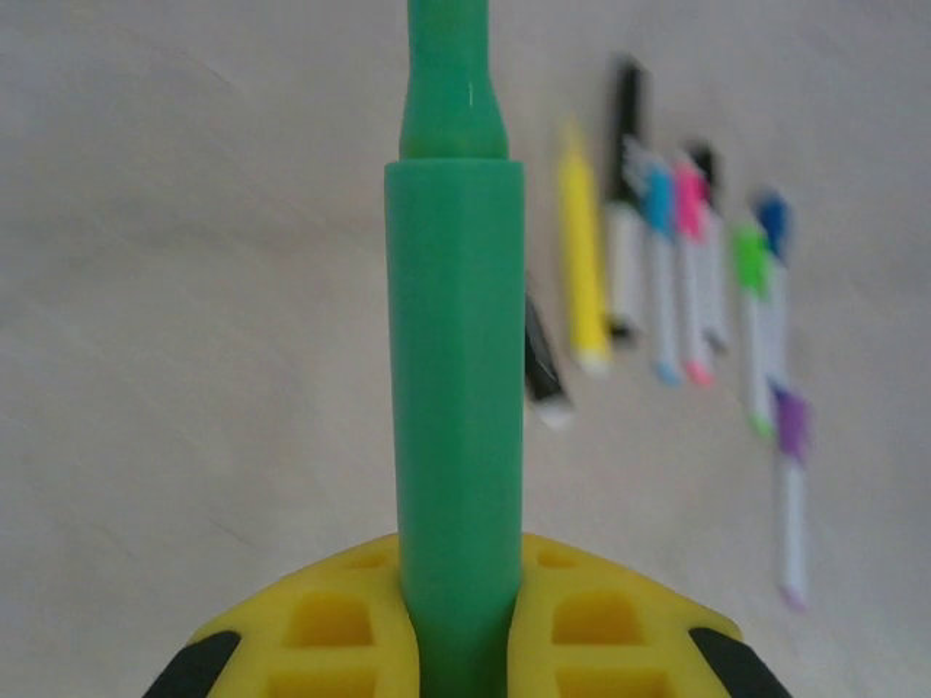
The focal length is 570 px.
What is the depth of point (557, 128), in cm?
28.5
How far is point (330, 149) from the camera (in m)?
0.249
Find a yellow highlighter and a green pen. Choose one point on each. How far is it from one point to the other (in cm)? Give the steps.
Yellow highlighter: pixel (576, 178), depth ~ 27.1 cm
Green pen: pixel (751, 253), depth ~ 30.2 cm
Difference across the image ~ 10.4 cm
Depth difference = 30.2 - 27.1 = 3.1 cm
Total distance = sqrt(difference across the image**2 + depth difference**2) = sqrt(10.4**2 + 3.1**2) = 10.9 cm
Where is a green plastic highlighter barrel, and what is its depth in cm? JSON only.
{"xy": [454, 188], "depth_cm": 5.8}
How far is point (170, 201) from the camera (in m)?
0.226
